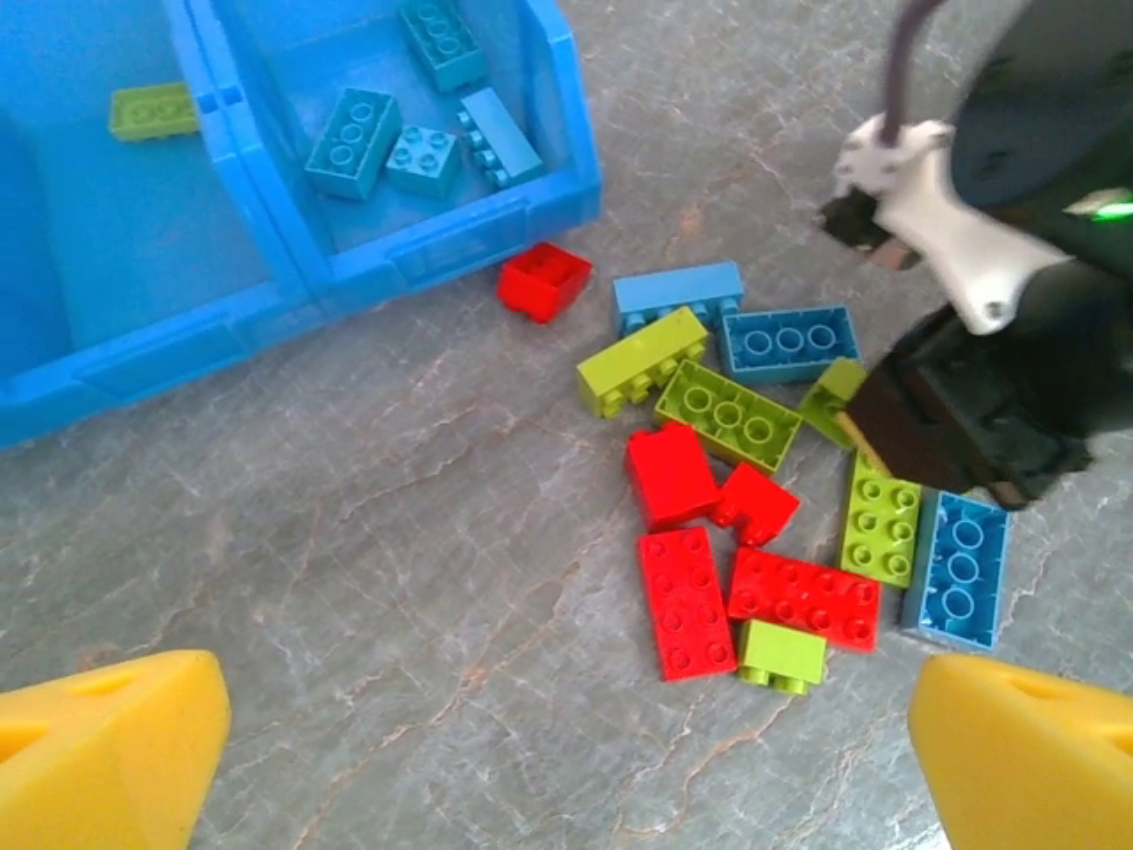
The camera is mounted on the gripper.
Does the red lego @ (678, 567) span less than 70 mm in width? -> Yes
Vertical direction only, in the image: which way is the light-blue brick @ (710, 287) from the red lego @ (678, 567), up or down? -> Up
